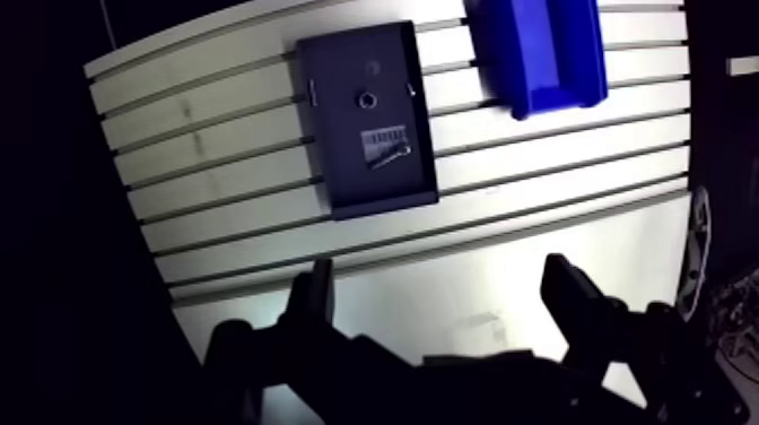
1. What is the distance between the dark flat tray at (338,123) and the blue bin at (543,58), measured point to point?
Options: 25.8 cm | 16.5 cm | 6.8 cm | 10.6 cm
25.8 cm
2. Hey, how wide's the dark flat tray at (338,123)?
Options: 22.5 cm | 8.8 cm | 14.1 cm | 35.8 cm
14.1 cm
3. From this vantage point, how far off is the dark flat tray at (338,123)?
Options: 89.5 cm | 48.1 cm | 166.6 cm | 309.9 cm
48.1 cm
